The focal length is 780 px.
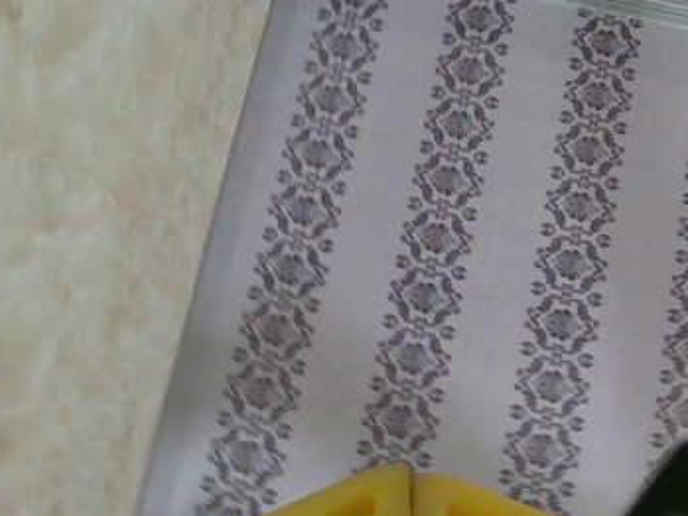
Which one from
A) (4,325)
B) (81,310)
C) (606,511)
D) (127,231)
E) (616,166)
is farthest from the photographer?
(616,166)

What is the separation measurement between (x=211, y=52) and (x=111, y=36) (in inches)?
7.27

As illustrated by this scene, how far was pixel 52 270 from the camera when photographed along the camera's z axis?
1.386ft

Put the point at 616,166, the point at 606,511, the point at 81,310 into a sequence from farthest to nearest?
the point at 616,166
the point at 606,511
the point at 81,310

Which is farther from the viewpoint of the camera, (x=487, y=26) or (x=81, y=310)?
(x=487, y=26)

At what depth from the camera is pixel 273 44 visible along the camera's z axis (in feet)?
2.613

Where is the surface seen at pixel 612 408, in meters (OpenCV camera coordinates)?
(0.253, 0.142, 0.719)

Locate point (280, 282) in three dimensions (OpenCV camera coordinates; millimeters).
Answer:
(-60, 23, 758)

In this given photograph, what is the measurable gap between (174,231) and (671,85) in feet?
1.700

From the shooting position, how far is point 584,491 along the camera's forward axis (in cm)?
70.7

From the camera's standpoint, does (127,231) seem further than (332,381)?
No

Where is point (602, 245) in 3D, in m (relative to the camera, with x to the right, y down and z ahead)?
(0.255, -0.013, 0.747)

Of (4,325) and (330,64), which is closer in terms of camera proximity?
(4,325)

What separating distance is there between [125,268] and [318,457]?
0.294 m

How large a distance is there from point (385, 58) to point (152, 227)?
34.7 centimetres

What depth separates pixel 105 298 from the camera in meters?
0.506

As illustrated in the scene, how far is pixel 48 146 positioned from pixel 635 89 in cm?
59.8

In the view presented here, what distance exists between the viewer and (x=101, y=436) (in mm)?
552

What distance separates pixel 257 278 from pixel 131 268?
229 mm

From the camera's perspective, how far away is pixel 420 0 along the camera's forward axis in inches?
31.64

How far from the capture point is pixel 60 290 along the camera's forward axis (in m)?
0.439

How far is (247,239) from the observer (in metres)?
0.768

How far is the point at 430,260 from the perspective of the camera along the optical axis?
75.5 cm
